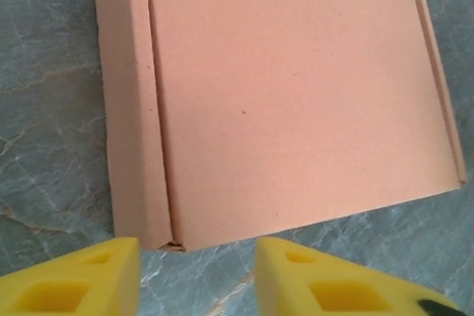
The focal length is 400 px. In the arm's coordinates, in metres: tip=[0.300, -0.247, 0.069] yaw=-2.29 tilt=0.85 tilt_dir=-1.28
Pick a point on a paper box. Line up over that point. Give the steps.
Paper box: at (278, 118)
Where the gripper would land: (166, 250)
Gap right in the picture ~ 0.040 m
Gap up in the picture ~ 0.039 m
Picture right, in the arm's axes = (cos(yaw), sin(yaw)) = (cos(-2.29), sin(-2.29)) = (-0.659, -0.752)
Picture up, in the arm's axes = (-sin(yaw), cos(yaw)) = (0.752, -0.659)
Move = gap right * picture right + gap up * picture up = 0.040 * (-0.659, -0.752) + 0.039 * (0.752, -0.659) = (0.003, -0.056) m
Goal = tip + move = (0.300, -0.247) + (0.003, -0.056) = (0.303, -0.303) m
Distance to move = sqrt(0.003**2 + (-0.056)**2) = 0.056 m
Already lined up (within 0.02 m)? 0.056 >= 0.02, so no
